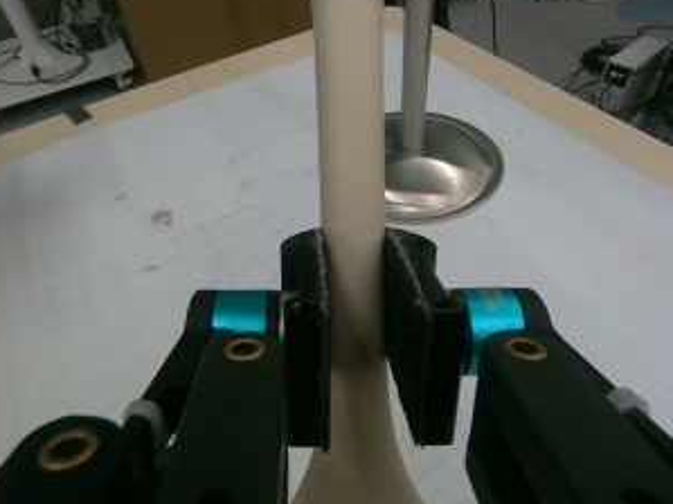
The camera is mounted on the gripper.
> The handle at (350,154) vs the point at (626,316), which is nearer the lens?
Going with the handle at (350,154).
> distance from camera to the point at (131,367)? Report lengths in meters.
About 0.295 m.
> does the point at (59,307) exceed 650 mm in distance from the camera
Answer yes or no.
No
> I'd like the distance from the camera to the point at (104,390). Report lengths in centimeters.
Close to 28.5 cm.
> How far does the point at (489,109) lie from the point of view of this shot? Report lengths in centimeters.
46.4 cm from the camera.
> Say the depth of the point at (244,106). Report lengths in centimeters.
It's about 49.8 cm away.
